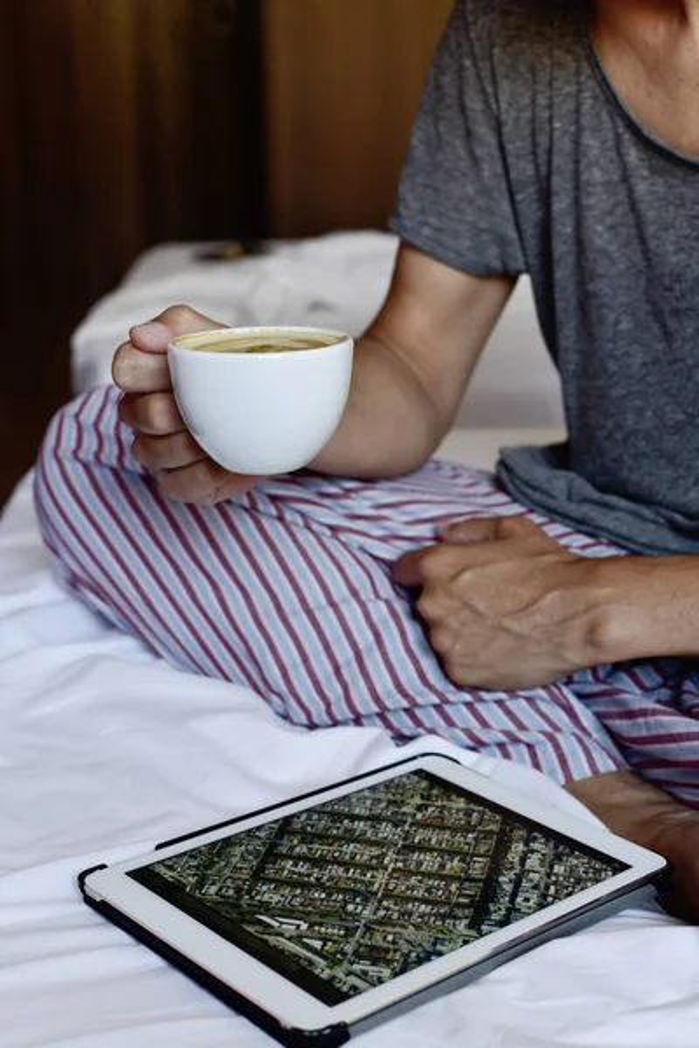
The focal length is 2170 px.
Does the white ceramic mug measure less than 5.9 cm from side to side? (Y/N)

N

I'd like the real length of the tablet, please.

28.3 cm

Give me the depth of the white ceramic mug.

111.1 cm

